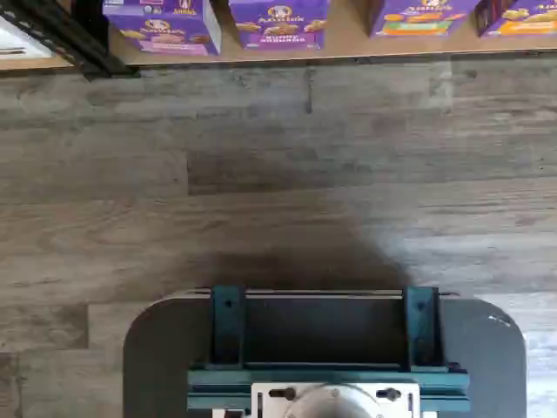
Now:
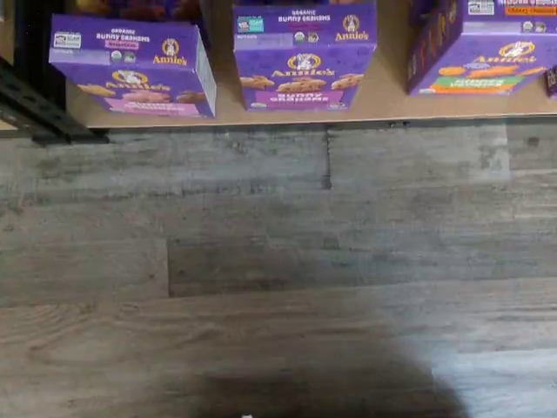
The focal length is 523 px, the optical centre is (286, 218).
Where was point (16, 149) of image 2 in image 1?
[70, 83]
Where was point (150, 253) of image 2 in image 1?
[174, 163]
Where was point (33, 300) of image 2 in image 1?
[88, 197]
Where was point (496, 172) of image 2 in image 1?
[441, 100]
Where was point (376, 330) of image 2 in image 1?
[344, 221]
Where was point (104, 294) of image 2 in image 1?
[141, 193]
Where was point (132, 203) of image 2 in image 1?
[159, 124]
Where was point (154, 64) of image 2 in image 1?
[174, 15]
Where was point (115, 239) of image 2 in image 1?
[147, 152]
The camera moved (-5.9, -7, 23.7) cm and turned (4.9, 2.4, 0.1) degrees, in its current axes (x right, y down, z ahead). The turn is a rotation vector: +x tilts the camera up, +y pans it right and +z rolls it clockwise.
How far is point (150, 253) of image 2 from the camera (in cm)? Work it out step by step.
Same point in image 1: (174, 163)
Lens distortion: small
Without the rotation = (174, 163) rotated by (-4.9, -2.4, -0.1) degrees = (151, 208)
Parallax in y = 208 - 253 = -45 px
Pixels from centre = 208 - 218 = -10 px
Depth = (focal length * move down - pixels from centre * move ahead) / parallax = (523 * (-7) - (-10) * 23.7) / (-45) = (-3661 - (-237)) / (-45) = -3424 / (-45) = 76.1 cm
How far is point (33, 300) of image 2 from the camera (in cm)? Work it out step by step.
Same point in image 1: (88, 197)
Lens distortion: small
Without the rotation = (88, 197) rotated by (-4.9, -2.4, -0.1) degrees = (62, 242)
Parallax in y = 242 - 300 = -58 px
Pixels from centre = 242 - 218 = 24 px
Depth = (focal length * move down - pixels from centre * move ahead) / parallax = (523 * (-7) - 24 * 23.7) / (-58) = (-3661 - 568.8) / (-58) = -4229.8 / (-58) = 72.9 cm
